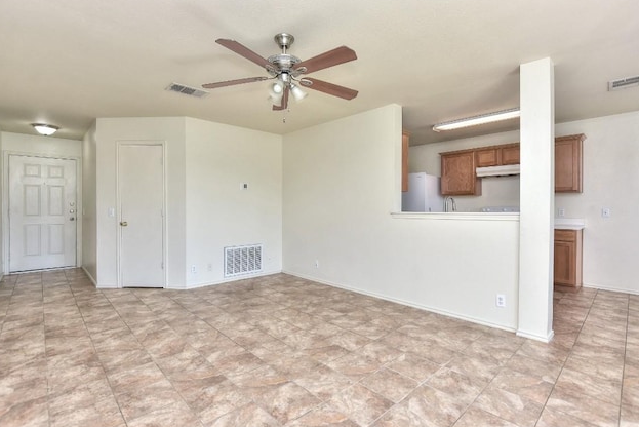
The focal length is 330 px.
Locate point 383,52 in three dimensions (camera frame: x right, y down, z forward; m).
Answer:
(0.51, -1.30, 2.65)

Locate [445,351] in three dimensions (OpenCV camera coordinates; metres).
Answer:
(1.01, 1.10, 2.63)

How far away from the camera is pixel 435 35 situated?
2388mm

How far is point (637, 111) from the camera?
4.24m

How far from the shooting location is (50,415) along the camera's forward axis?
1.82 m

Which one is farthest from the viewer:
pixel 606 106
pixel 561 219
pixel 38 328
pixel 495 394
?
pixel 561 219

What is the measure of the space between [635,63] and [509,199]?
2797 millimetres

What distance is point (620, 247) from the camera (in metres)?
4.44

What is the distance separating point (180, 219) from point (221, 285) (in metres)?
1.12

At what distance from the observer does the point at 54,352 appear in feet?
8.52

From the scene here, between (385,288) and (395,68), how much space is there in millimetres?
2557

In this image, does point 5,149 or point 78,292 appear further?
point 5,149

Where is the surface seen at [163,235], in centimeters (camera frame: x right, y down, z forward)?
(-220, 31, 460)

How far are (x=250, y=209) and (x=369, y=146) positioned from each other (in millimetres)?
2188

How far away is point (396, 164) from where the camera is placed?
4.04 meters

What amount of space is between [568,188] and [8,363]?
6.43 meters

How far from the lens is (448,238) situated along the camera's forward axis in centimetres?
354

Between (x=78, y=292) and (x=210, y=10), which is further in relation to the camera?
(x=78, y=292)

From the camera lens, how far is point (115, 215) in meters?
4.62

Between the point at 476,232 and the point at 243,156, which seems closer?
the point at 476,232

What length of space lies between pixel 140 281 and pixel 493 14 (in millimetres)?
4989

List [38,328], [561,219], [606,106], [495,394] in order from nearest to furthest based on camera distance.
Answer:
[495,394] < [38,328] < [606,106] < [561,219]

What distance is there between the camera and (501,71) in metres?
3.03
